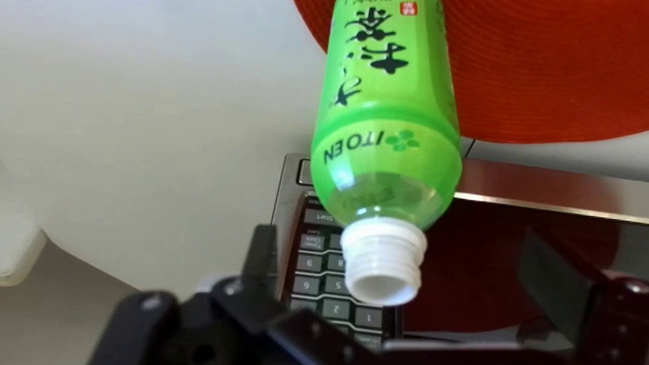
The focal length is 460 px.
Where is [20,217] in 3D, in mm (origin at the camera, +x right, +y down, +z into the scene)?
(-373, 43, 554)

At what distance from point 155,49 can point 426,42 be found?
221 millimetres

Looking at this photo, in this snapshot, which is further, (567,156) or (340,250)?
(567,156)

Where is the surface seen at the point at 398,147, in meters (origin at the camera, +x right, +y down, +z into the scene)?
(0.028, -0.014, 0.177)

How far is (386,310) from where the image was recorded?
287 millimetres

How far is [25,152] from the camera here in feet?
1.519

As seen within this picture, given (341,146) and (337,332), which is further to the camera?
(341,146)

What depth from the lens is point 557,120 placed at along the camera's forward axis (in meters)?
0.351

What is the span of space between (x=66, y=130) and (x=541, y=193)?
0.420 metres

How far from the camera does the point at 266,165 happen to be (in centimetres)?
43.5

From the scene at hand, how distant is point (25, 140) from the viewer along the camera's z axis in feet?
1.479

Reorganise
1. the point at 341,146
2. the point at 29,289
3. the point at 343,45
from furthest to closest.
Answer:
the point at 29,289
the point at 343,45
the point at 341,146

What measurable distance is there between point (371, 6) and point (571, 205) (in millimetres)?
217

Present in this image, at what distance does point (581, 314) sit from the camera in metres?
0.128

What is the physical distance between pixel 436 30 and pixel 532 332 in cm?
19.3

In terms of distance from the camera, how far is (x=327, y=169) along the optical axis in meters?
0.189

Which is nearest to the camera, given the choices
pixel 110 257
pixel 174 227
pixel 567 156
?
pixel 567 156

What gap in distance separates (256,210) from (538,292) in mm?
368

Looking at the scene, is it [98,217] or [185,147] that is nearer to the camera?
[185,147]

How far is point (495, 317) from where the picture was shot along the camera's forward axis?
29.3 cm

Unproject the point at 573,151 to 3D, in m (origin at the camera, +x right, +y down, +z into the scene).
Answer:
(0.205, -0.025, 0.383)

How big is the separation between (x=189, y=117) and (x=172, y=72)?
46mm

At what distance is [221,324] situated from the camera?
4.31 inches
